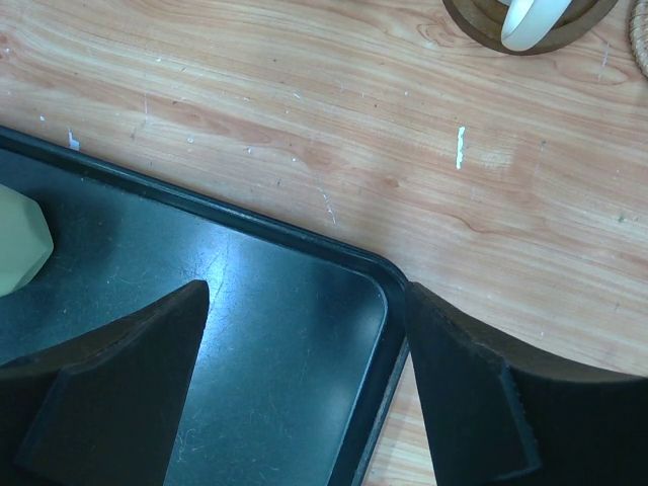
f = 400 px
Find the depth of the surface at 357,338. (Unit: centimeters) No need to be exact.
25 cm

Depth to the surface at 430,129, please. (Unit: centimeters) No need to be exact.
25 cm

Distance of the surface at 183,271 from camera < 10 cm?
no

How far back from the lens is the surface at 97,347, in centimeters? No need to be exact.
8 cm

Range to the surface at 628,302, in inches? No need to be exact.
9 in

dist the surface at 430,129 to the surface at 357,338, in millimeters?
140 mm

